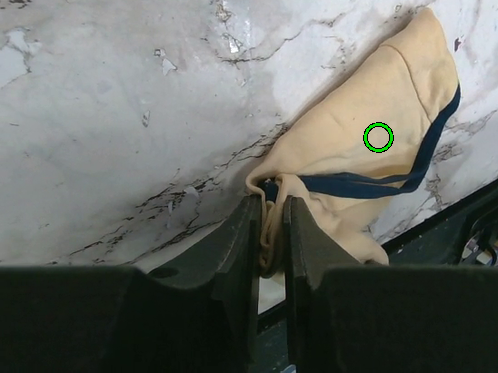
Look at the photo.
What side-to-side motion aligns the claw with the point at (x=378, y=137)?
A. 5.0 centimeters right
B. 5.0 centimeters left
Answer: A
